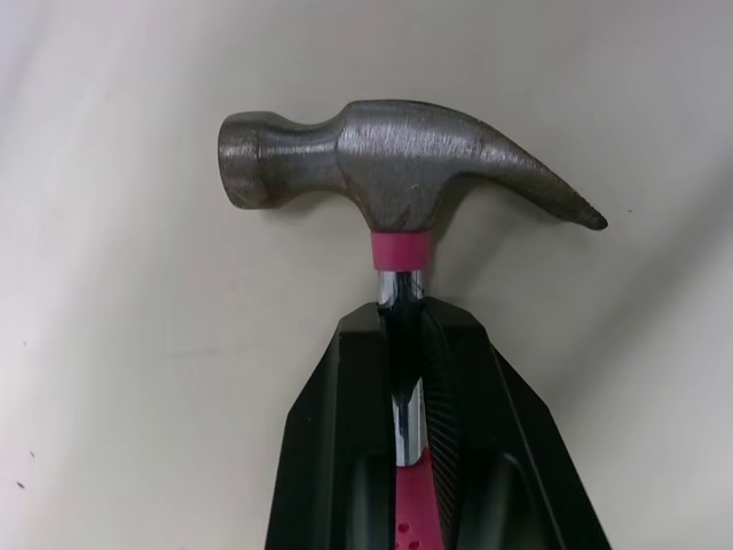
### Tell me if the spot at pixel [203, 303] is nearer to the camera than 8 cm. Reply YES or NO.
NO

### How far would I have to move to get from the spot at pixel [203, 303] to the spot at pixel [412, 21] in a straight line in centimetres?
8 cm

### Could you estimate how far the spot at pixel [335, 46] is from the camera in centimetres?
9 cm

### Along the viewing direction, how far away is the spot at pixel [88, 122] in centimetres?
11 cm

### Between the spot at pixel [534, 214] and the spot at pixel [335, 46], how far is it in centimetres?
5 cm

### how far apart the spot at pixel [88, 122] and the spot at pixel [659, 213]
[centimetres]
13 cm

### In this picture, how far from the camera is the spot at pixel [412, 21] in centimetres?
9 cm

